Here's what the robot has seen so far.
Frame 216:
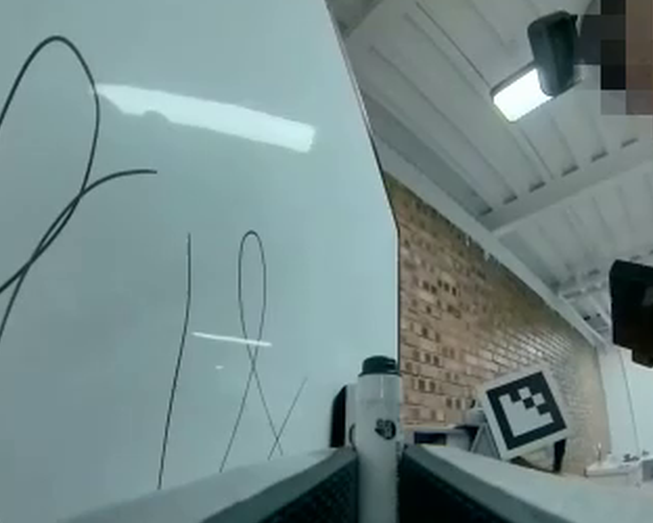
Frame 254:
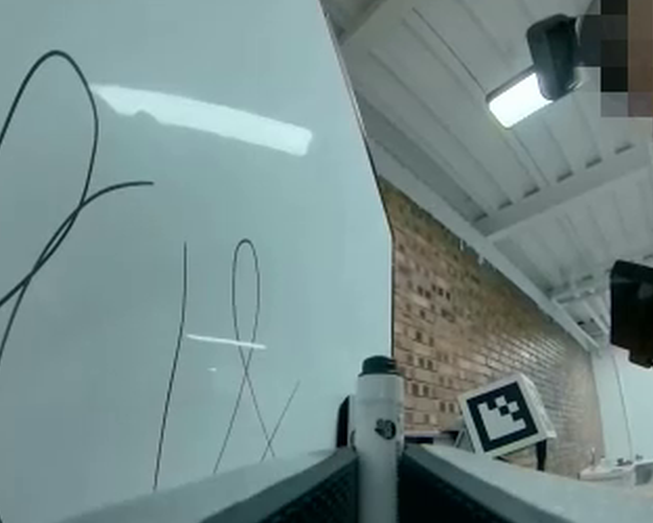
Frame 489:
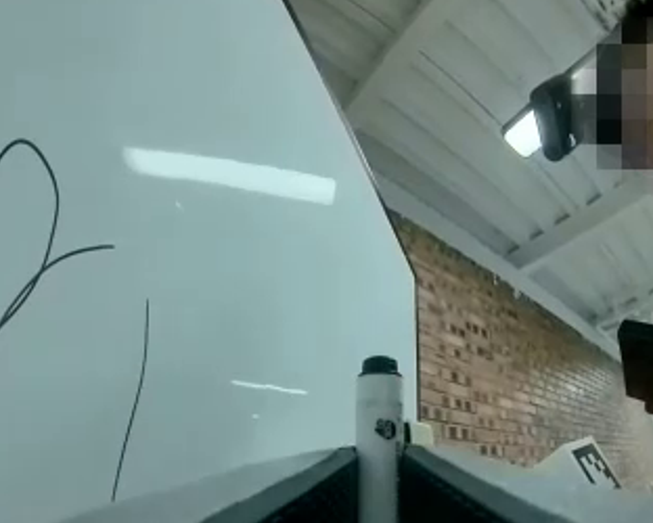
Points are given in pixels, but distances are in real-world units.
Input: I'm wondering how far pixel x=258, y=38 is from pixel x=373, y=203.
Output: ~0.38 m
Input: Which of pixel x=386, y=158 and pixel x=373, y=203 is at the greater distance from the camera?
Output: pixel x=386, y=158
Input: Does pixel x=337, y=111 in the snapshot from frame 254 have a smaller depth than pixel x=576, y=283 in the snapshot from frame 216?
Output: yes
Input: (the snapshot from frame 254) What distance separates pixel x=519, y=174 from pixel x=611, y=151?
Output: ~0.83 m
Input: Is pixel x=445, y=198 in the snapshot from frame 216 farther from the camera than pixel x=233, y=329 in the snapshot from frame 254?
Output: yes
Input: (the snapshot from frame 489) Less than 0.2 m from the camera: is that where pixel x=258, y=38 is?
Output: no
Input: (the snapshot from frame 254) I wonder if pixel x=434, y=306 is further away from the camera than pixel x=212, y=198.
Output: yes
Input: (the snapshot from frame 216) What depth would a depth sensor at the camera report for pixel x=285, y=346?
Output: ~0.23 m
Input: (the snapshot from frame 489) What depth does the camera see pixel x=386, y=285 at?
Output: ~0.62 m
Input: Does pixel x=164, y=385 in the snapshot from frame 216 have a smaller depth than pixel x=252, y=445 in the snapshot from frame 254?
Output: yes
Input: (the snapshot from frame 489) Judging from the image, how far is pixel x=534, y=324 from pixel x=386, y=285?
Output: ~2.36 m
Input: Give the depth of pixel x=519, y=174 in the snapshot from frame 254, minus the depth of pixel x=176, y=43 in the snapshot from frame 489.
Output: 2.06 m
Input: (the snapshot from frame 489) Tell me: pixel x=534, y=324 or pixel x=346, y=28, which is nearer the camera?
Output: pixel x=346, y=28
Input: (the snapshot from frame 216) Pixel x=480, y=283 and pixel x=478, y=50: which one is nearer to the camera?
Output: pixel x=478, y=50
